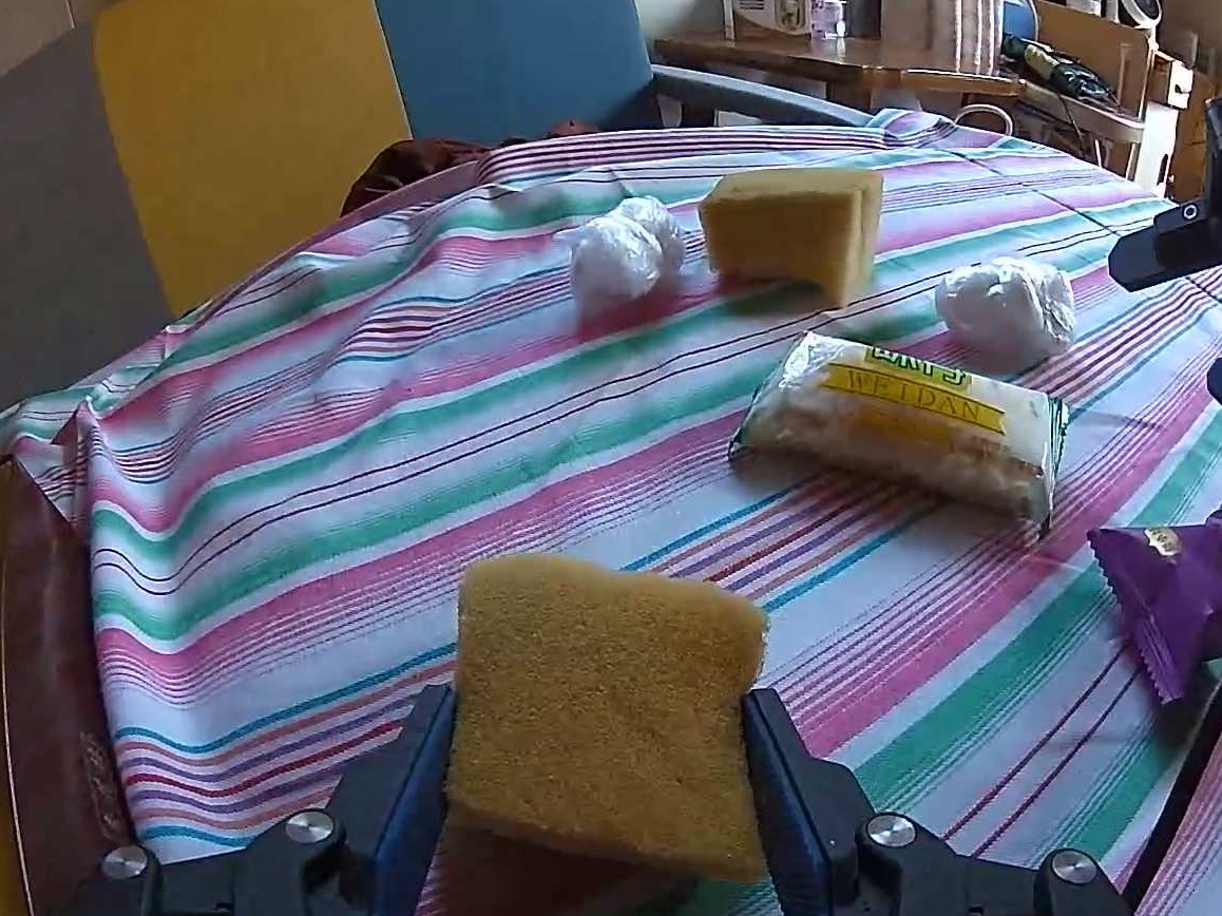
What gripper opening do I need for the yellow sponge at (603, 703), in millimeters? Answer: approx. 50 millimeters
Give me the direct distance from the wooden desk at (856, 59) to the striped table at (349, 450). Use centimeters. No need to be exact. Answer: approx. 99 centimeters
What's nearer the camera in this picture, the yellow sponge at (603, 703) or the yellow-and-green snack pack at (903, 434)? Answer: the yellow sponge
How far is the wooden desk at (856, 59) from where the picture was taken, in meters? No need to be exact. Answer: approx. 0.73 meters
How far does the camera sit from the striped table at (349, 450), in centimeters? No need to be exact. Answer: approx. 22 centimeters
